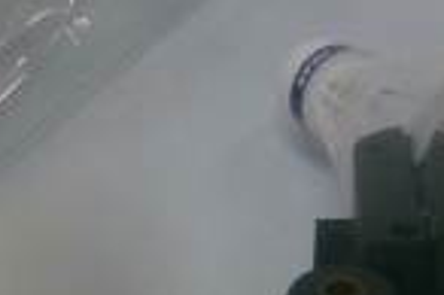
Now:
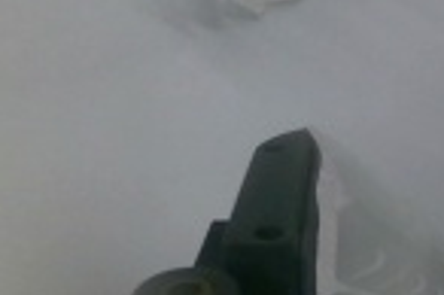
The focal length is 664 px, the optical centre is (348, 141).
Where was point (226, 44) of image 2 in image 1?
out of view
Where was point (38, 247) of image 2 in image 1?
out of view
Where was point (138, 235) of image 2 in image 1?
out of view
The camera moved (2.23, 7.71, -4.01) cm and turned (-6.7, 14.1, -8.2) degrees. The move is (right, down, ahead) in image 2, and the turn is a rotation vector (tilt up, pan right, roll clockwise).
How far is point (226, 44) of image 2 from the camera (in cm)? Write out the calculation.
Match in image 1: out of view, so can't triangulate
Depth by eye ≈ 17.7 cm
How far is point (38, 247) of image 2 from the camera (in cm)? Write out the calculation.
Match in image 1: out of view, so can't triangulate
Depth by eye ≈ 14.8 cm
